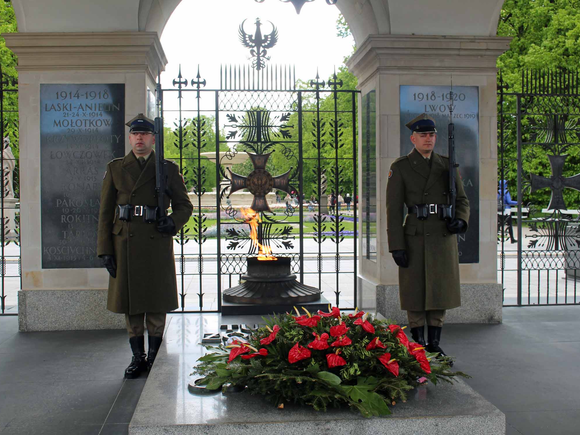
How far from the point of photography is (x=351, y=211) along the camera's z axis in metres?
24.4

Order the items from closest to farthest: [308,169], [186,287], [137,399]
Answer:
[137,399] → [186,287] → [308,169]

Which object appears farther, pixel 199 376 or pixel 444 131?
pixel 444 131

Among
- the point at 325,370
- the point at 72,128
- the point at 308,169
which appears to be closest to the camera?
the point at 325,370

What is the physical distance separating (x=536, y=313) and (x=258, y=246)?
3.72 meters

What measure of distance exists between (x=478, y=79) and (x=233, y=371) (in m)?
4.90

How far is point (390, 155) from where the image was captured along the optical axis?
21.2 feet

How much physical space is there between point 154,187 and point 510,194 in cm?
1602

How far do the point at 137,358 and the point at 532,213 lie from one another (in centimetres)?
564

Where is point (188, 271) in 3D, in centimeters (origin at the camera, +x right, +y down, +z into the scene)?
(-231, 121, 1297)

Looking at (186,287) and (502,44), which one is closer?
(502,44)

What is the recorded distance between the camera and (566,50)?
1840 cm

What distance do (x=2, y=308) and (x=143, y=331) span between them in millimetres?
3411

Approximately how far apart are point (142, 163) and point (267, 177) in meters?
2.37

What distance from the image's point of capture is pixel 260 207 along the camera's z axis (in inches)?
269

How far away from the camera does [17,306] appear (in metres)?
7.85

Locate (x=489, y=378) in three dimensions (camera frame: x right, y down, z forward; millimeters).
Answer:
(1618, 1301, 4653)

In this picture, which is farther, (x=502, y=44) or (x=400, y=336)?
(x=502, y=44)

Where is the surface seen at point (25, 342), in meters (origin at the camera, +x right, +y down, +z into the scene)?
(-2.68, 1.27, 5.79)

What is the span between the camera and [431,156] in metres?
4.94

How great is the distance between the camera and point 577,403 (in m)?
4.09

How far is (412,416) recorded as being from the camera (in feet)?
9.20

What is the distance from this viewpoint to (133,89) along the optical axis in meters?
6.26
